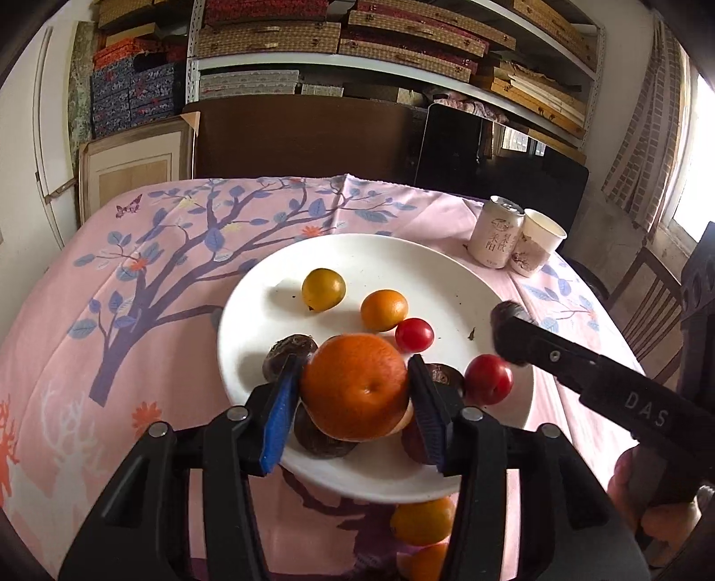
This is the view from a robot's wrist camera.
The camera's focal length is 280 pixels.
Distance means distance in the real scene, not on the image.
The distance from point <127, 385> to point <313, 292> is 17.8 cm.
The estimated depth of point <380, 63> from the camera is 74.2 cm.
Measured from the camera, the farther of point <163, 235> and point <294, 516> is point <163, 235>.
